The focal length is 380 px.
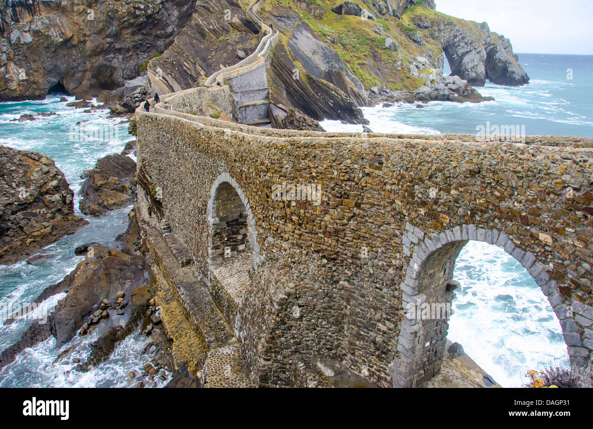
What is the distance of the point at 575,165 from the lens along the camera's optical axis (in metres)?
4.77

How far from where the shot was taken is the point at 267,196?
855 cm

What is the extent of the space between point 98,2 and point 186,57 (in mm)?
27693

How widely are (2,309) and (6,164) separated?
29.9ft

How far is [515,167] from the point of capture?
17.3 feet

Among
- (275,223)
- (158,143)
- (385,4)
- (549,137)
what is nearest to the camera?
(549,137)

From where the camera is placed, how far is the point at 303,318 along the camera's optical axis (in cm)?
802

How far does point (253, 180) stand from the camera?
897 cm

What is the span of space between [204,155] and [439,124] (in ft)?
123

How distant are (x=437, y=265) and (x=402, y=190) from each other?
5.15 ft

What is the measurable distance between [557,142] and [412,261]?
332 centimetres

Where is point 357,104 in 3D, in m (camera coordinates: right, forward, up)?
(7.98, 49.31, 14.37)

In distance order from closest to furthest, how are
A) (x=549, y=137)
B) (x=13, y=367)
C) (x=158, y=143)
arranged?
(x=549, y=137) → (x=13, y=367) → (x=158, y=143)

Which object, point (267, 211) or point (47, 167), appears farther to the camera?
point (47, 167)

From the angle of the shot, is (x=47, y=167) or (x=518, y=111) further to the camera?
(x=518, y=111)

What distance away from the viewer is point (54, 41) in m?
54.5

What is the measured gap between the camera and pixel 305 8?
63.2 metres

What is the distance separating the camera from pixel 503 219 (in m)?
5.45

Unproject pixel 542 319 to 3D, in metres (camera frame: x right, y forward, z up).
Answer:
(9.62, 14.73, -4.10)

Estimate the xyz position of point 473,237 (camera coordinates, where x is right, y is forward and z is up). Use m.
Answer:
(2.70, 5.75, -0.35)

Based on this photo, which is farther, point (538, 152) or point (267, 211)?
point (267, 211)

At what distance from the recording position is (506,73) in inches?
2990

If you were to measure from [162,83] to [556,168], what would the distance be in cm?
3600
